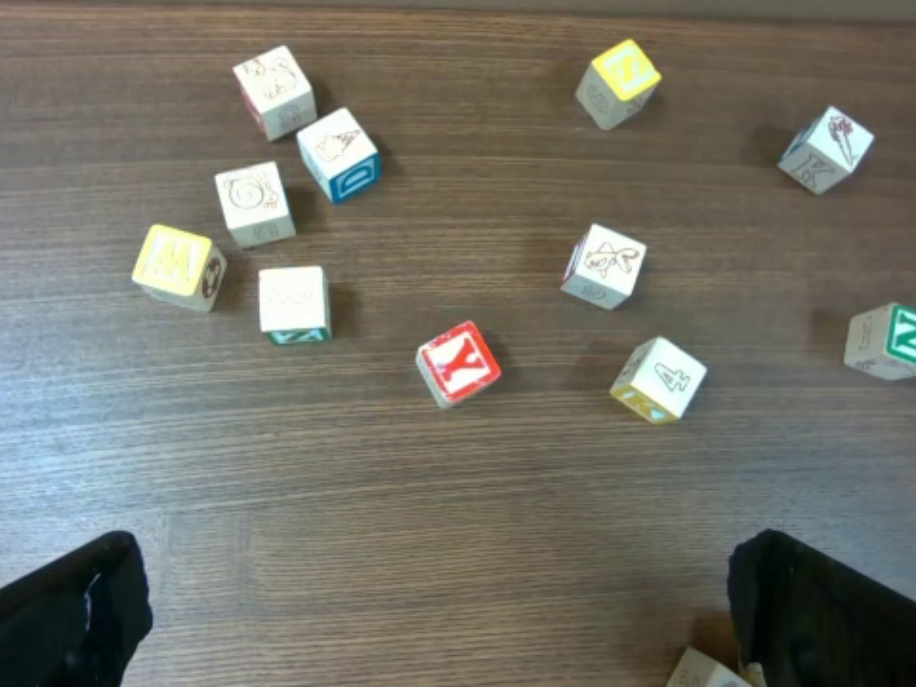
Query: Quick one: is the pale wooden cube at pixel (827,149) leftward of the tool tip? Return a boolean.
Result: false
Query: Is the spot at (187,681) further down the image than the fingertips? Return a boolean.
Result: True.
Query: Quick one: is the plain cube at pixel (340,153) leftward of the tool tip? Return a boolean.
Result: true
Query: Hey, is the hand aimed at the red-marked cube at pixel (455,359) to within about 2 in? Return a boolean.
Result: false
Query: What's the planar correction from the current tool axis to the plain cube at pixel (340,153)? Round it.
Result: Move the gripper 5 cm left and 2 cm up.
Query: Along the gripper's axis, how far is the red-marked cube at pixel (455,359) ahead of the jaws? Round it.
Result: I'd say 19 cm.
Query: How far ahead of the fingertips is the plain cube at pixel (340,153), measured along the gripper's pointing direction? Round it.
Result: Estimated 25 cm.
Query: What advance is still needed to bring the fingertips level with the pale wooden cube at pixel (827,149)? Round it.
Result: Around 28 cm to go.
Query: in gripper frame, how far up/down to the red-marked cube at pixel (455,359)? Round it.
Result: You'd move 6 cm down.
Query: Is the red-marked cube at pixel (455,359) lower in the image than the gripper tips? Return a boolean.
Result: False.
